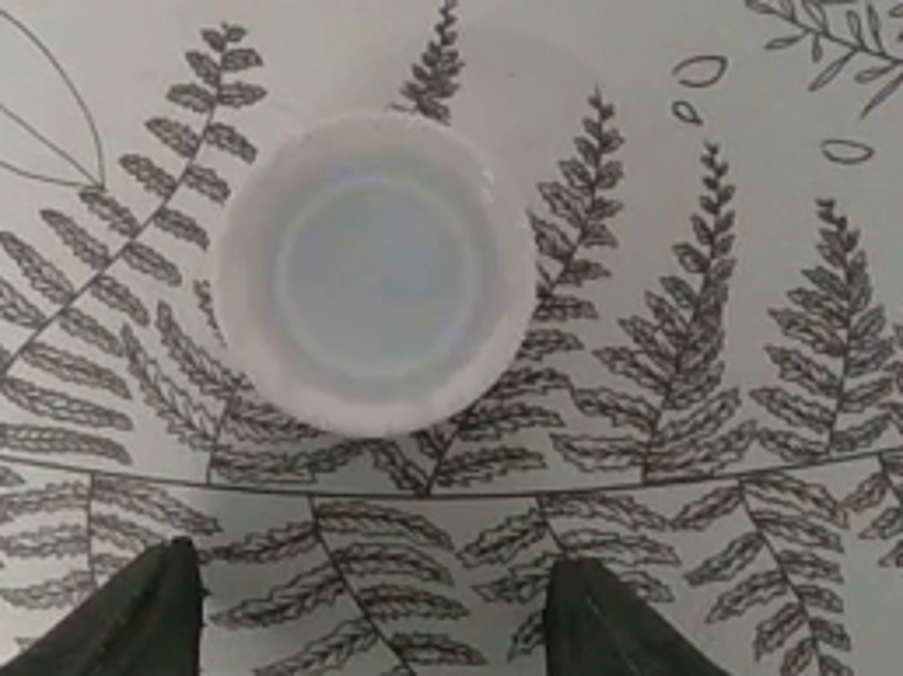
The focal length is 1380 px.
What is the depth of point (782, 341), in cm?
14.4
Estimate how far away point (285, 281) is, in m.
0.14
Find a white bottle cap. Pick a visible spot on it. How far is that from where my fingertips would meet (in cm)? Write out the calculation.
Where the fingertips would meet: at (372, 585), depth ≈ 14.9 cm
White bottle cap: at (376, 253), depth ≈ 14.5 cm
Forward = object depth - fingertip depth = 14.5 - 14.9 = -0.4 cm
Right of the fingertips ≈ 0.0 cm
Down from the fingertips ≈ -3.5 cm
Total distance = sqrt(forward^2 + right^2 + down^2) = sqrt((-0.4)^2 + 0.0^2 + (-3.5)^2) = 3.5 cm
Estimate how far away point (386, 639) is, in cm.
15.4
